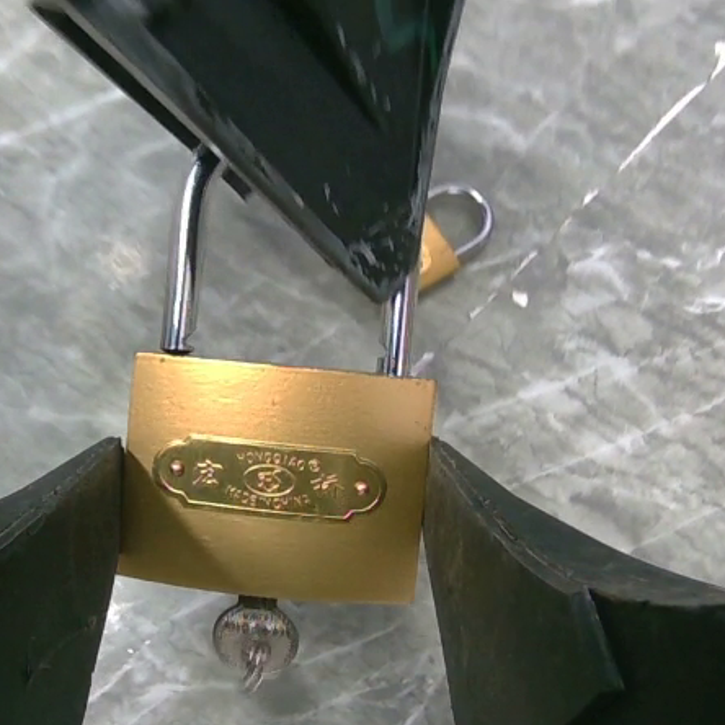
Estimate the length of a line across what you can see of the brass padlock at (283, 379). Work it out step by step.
Actual size ≈ 6.4 cm
Edges: (136, 364), (433, 395)
Apparent size = √((433 - 136)² + (395 - 364)²) = 299 px
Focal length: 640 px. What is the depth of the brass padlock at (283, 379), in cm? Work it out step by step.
Distance from the camera = focal length · actual size / apparent size = 640 · 6.4 / 299 = 13.7 cm
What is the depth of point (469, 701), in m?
0.11
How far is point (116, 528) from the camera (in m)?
0.14
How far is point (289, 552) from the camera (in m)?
0.14
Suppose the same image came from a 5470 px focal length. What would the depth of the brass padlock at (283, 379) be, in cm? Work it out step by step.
Distance from the camera = focal length · actual size / apparent size = 5470 · 6.4 / 299 = 117.1 cm
